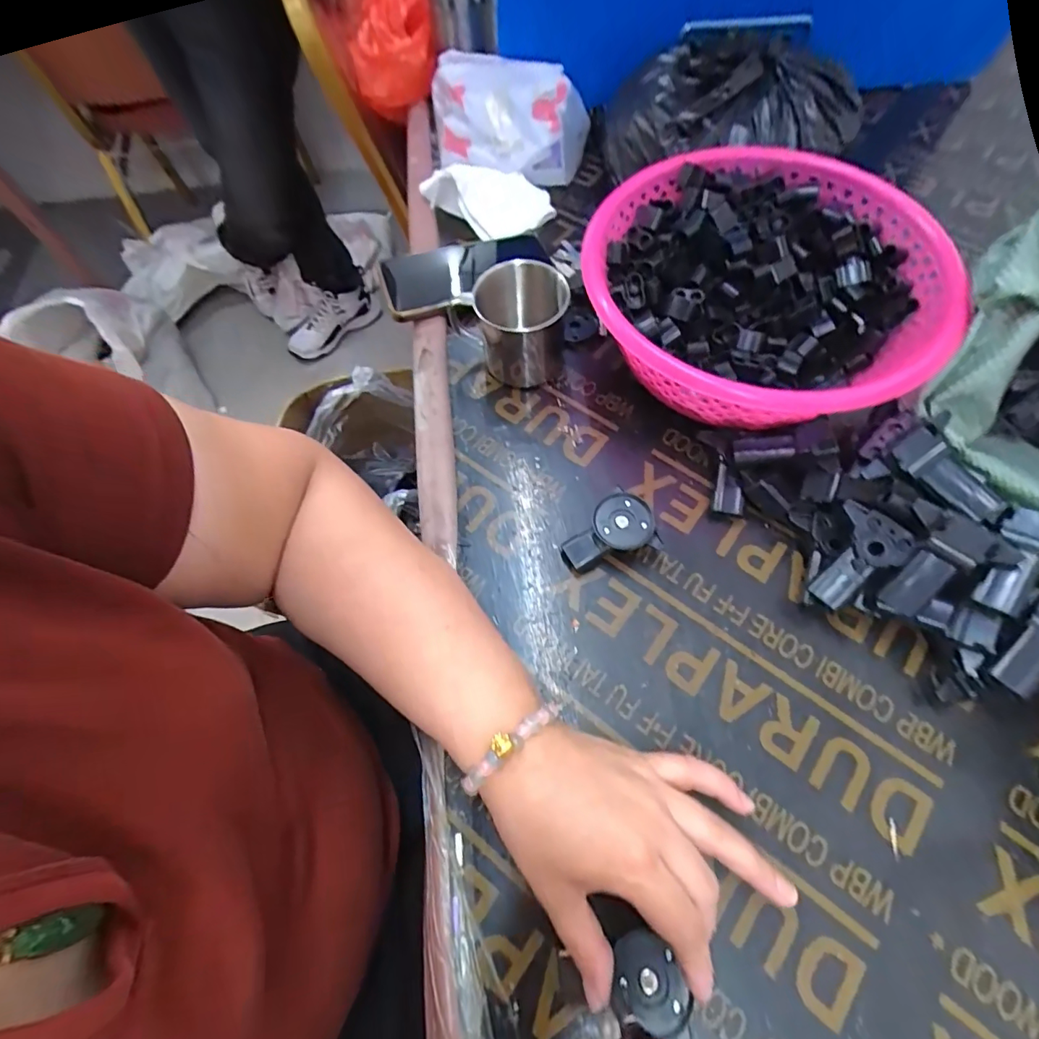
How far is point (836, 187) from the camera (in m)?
0.357
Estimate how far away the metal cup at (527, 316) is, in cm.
41.9
